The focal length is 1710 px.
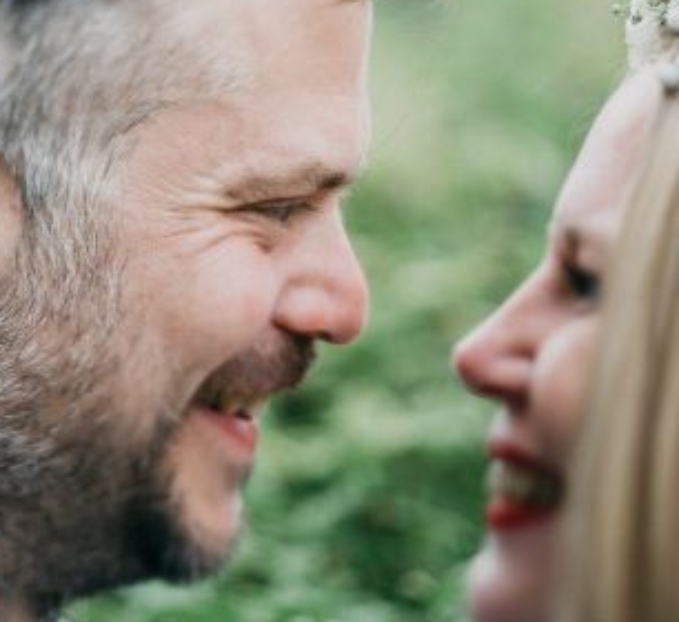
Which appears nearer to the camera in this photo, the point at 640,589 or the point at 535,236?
the point at 640,589

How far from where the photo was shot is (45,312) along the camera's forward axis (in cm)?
228

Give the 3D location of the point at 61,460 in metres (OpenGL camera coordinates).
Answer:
(-0.37, -0.20, -2.28)

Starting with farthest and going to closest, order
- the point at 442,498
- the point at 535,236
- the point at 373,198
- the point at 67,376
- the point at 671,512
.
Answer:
1. the point at 373,198
2. the point at 535,236
3. the point at 442,498
4. the point at 67,376
5. the point at 671,512

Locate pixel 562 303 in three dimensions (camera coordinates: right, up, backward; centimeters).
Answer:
(26, 1, -205)

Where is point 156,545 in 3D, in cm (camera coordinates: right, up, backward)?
(-25, -32, -233)

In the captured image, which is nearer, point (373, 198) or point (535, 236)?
point (535, 236)

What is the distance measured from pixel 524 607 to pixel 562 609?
6.6 inches

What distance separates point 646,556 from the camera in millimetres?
1786

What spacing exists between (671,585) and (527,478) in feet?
1.00

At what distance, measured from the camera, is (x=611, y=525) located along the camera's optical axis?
1.79 metres

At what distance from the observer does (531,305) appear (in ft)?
6.73

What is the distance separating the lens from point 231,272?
7.69ft

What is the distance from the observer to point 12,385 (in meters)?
2.28

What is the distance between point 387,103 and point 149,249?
3601mm

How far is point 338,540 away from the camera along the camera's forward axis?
12.5 ft

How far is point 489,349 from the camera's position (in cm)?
205

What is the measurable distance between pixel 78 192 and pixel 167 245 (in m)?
0.14

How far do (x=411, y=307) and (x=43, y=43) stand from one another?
2.21 meters

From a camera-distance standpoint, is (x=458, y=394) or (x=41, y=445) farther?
(x=458, y=394)

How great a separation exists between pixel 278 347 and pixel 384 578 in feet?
4.70

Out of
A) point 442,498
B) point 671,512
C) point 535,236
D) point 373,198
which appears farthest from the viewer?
point 373,198

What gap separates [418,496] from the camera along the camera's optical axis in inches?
150
